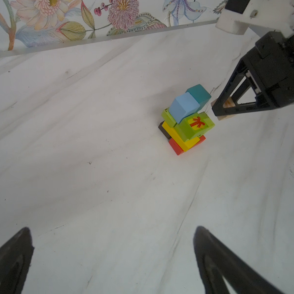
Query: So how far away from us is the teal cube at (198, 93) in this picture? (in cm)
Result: 28.7
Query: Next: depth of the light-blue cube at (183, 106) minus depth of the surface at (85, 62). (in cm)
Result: -8.7
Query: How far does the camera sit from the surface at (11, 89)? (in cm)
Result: 27.3
